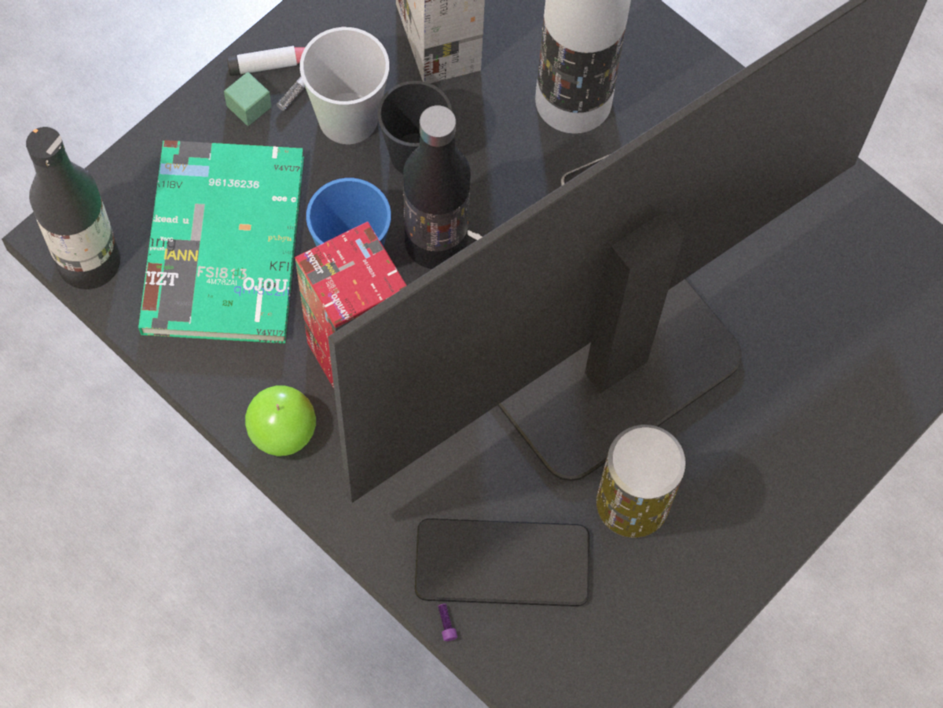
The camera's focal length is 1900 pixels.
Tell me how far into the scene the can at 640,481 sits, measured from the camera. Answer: 1.60 m
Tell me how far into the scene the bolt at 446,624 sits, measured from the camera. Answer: 1.67 m
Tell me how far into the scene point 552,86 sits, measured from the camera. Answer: 1.80 m
